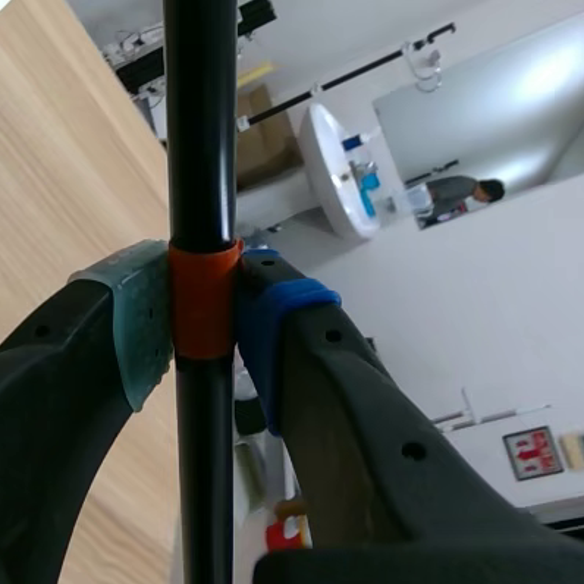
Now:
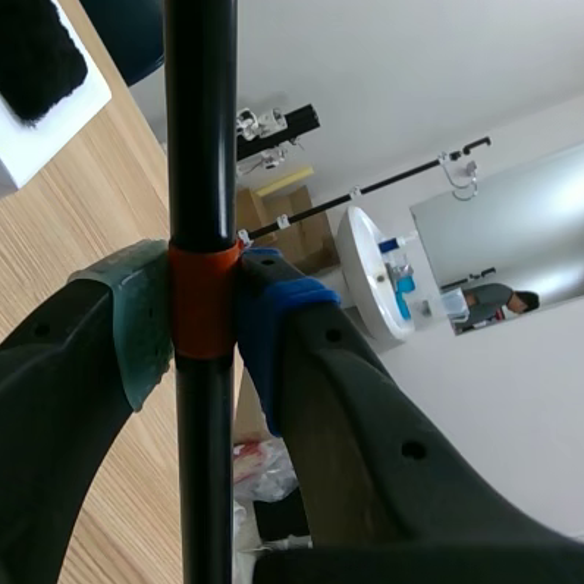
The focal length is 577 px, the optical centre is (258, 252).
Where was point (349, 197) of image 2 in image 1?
[310, 94]
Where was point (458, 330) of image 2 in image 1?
[423, 225]
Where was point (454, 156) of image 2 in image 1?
[417, 45]
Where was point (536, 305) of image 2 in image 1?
[500, 195]
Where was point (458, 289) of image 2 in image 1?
[422, 184]
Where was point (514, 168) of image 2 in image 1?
[478, 55]
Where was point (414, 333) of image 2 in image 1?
[379, 230]
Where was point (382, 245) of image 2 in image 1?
[345, 143]
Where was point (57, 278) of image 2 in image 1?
out of view
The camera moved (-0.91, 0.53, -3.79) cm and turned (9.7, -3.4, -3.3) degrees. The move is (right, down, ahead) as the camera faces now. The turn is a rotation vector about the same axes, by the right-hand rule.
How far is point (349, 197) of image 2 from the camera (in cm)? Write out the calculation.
Match in image 1: (310, 94)
Lens distortion: small
Without the rotation = (310, 94) rotated by (-9.7, 3.4, 3.3) degrees = (349, 199)
Parallax in y = 199 - 197 = 2 px, too small to triangulate
Depth ≈ 189.2 cm
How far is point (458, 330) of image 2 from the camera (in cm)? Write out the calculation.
Match in image 1: (423, 225)
Lens distortion: small
Without the rotation = (423, 225) rotated by (-9.7, 3.4, 3.3) degrees = (461, 334)
Parallax in y = 334 - 330 = 4 px, too small to triangulate
Depth ≈ 249.3 cm
